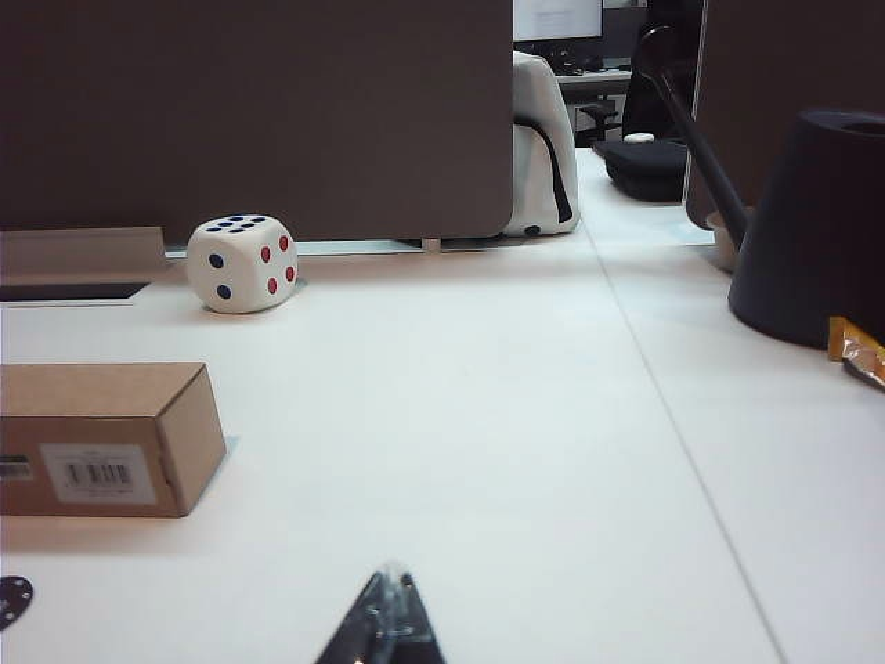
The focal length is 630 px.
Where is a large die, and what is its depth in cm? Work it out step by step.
Position in the image: (242, 262)
Edges: (187, 264), (297, 264)
Apparent size = 297 - 187 = 110 px
Actual size ~ 10.7 cm
Depth = focal length * actual size / apparent size = 630 * 10.7 / 110 = 61.3 cm
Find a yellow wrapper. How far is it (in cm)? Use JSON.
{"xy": [858, 353], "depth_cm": 46.8}
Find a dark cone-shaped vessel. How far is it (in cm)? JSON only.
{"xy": [816, 223], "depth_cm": 49.1}
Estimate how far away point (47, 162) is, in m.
0.748
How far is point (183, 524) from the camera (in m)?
0.355
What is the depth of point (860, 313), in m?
0.486
